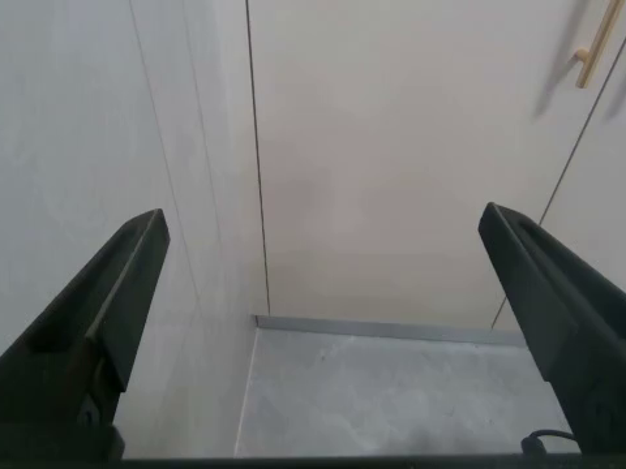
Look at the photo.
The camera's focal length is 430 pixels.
The spot at (x=80, y=33) and the low cupboard door at (x=401, y=170) sit about 42.8 centimeters from each other.
Taking depth into account, the spot at (x=547, y=147) and the grey floor at (x=374, y=390) are 50.4 centimeters apart.
The low cupboard door at (x=401, y=170) is at a depth of 56.0 centimeters.
